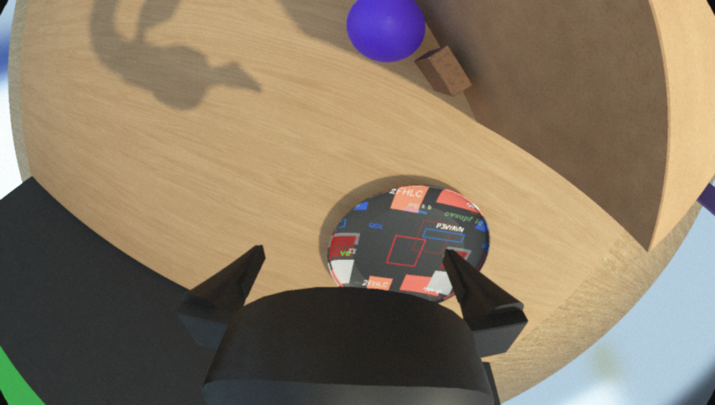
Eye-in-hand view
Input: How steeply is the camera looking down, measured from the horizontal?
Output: Roughly 60 deg
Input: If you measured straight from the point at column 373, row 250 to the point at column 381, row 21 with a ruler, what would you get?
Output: Roughly 0.27 m
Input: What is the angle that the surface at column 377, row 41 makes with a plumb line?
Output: Roughly 53 deg
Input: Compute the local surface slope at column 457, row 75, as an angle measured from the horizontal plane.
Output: Roughly 0 deg
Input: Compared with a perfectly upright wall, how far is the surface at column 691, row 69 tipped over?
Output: Roughly 90 deg
